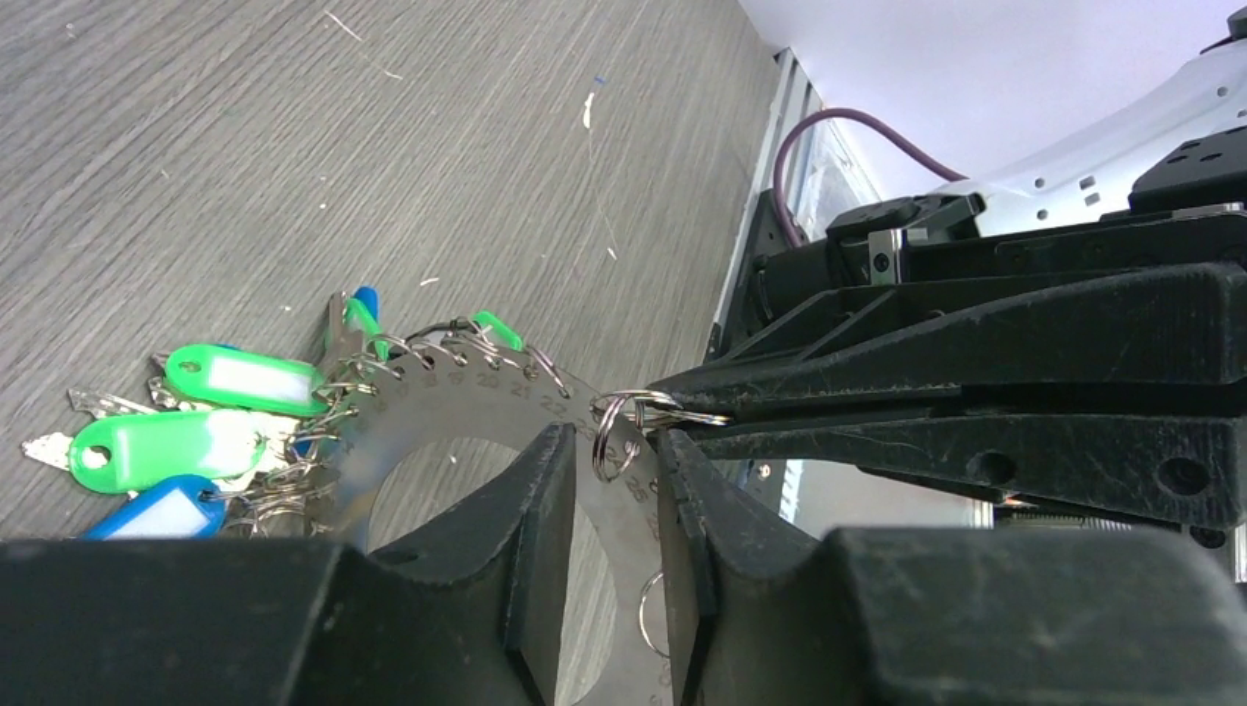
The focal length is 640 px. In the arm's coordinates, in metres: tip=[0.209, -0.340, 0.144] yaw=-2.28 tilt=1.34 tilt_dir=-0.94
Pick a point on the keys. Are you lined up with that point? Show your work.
Keys: pixel (175, 441)
Where the gripper would land, going straight down: (367, 493)
Gap right in the image ≈ -0.065 m
Gap up in the image ≈ 0.006 m
Image right, in the arm's axes = (cos(yaw), sin(yaw)) = (cos(-2.28), sin(-2.28)) = (-0.651, -0.759)
Image up, in the arm's axes = (-sin(yaw), cos(yaw)) = (0.759, -0.651)
Move = gap right × image right + gap up × image up = -0.065 × (-0.651, -0.759) + 0.006 × (0.759, -0.651) = (0.047, 0.045) m
New position = tip + move = (0.209, -0.340) + (0.047, 0.045) = (0.256, -0.295) m
Distance to move = √(0.047² + 0.045²) = 0.065 m
Lined up (within 0.02 m)? 0.065 ≥ 0.02, so no
